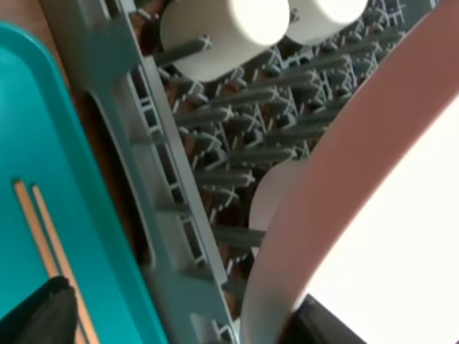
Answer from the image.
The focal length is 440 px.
Give me the depth of the thin wooden chopstick at 26,203.
Approximately 32.2 centimeters.

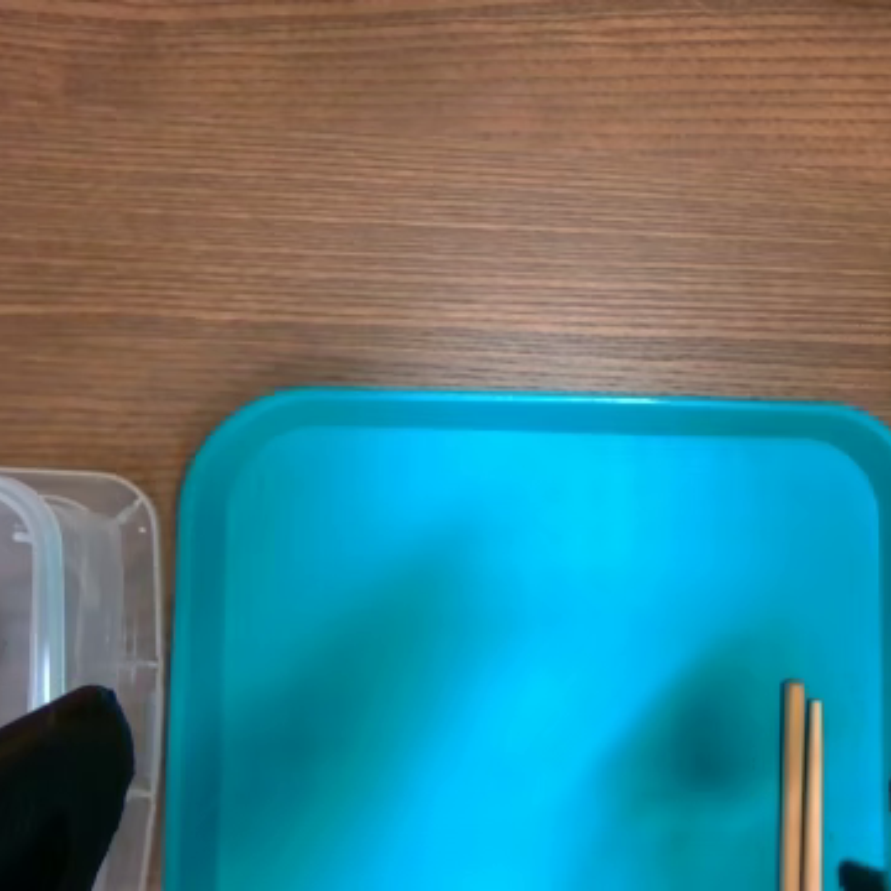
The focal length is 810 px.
Give me the depth of the thin wooden chopstick at 790,852.
Approximately 32.6 centimeters.

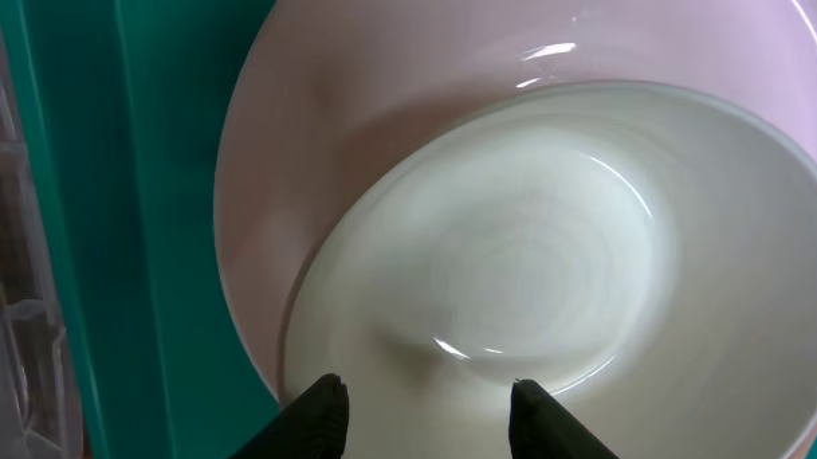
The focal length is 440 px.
Give me the depth of the white bowl at 597,250.
Approximately 12.7 centimeters.

